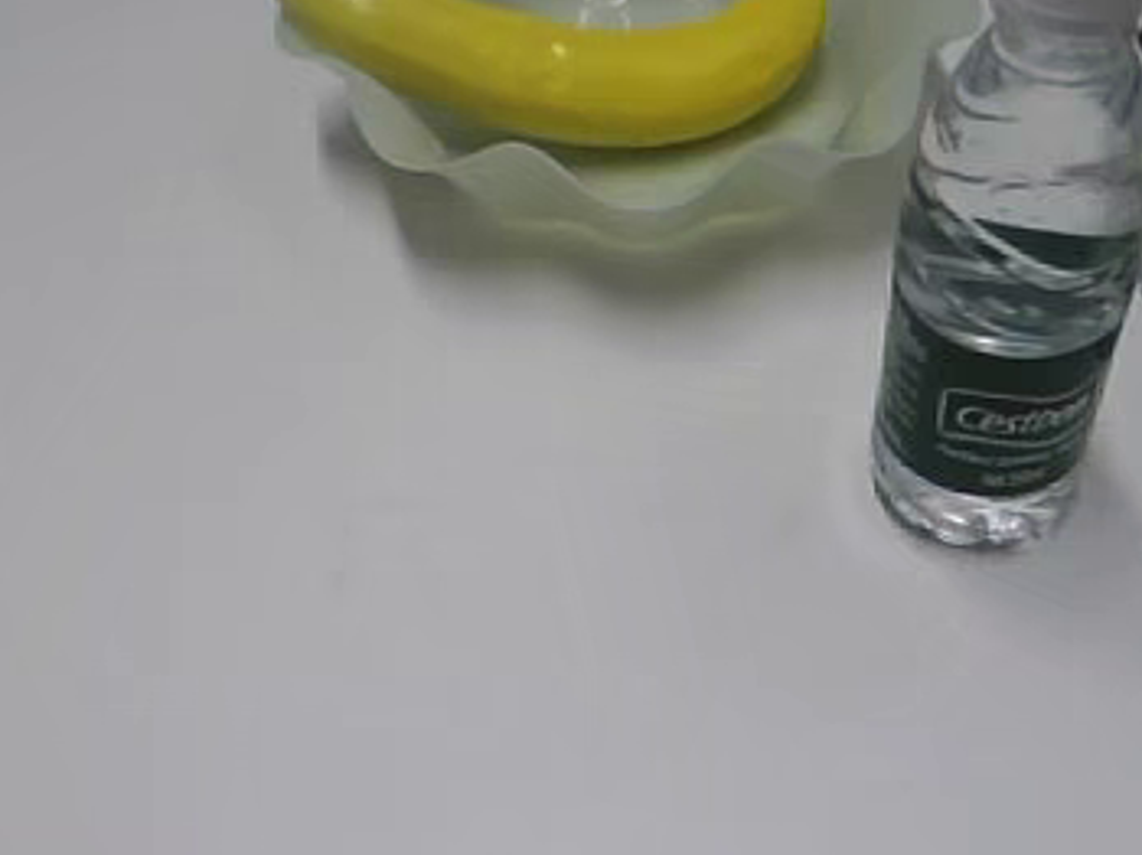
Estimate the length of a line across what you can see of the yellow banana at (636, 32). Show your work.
Physical span ≈ 15.6 cm
Opposite edges: (350, 63), (824, 13)
Apparent span = √((824 - 350)² + (63 - 13)²) = 477 px
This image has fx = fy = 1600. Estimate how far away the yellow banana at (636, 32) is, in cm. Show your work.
Depth = focal length × physical span / apparent span = 1600 × 15.6 / 477 = 52.3 cm
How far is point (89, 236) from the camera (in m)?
0.505
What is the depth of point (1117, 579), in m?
0.435
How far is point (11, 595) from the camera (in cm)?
42.2
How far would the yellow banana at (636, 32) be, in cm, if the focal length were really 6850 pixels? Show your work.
Depth = focal length × physical span / apparent span = 6850 × 15.6 / 477 = 224.0 cm
